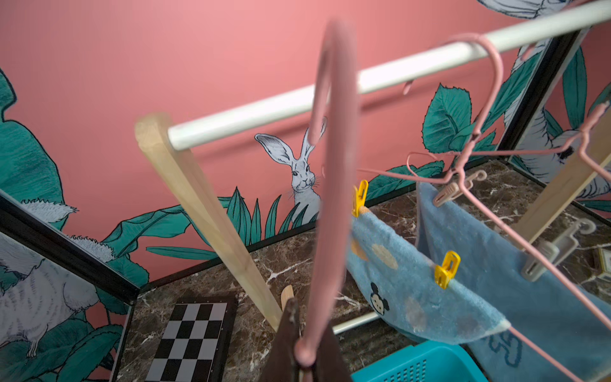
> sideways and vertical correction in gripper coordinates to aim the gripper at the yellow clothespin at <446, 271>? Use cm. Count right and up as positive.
15.4, -8.9
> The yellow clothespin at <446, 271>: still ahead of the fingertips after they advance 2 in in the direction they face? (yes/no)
yes
